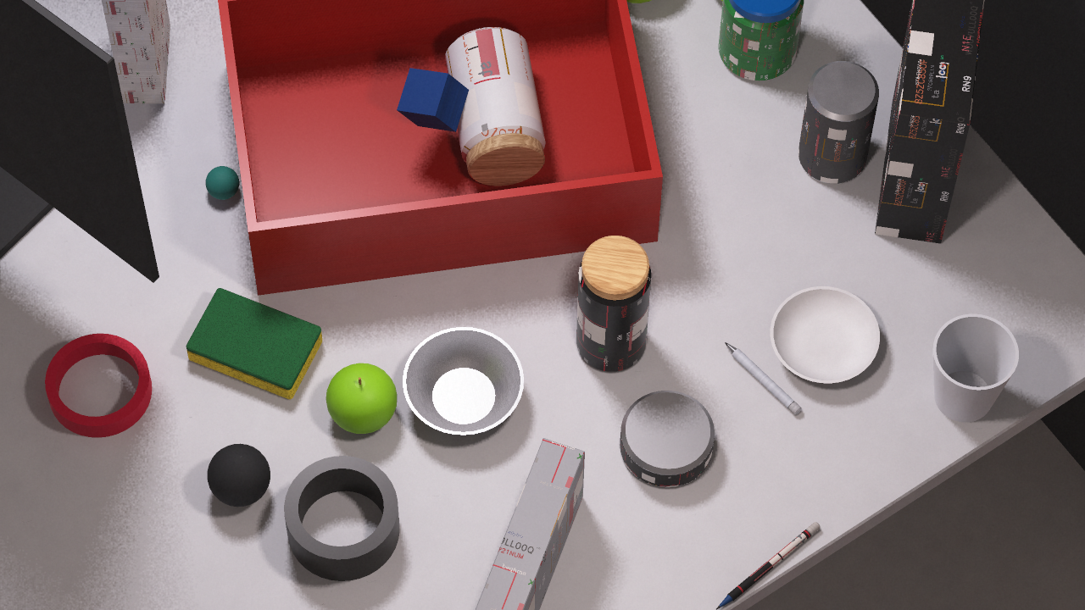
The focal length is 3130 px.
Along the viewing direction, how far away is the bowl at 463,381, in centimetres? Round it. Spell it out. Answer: Two hundred eighty-nine centimetres
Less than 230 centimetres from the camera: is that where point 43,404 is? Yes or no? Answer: No
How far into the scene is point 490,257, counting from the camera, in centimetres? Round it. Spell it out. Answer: Two hundred ninety-four centimetres
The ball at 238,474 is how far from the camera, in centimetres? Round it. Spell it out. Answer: Two hundred seventy-eight centimetres
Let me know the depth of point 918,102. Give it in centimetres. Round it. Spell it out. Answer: Two hundred seventy-eight centimetres
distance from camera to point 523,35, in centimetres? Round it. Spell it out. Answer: Three hundred seven centimetres
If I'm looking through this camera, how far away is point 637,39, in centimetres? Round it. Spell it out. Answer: Three hundred seven centimetres
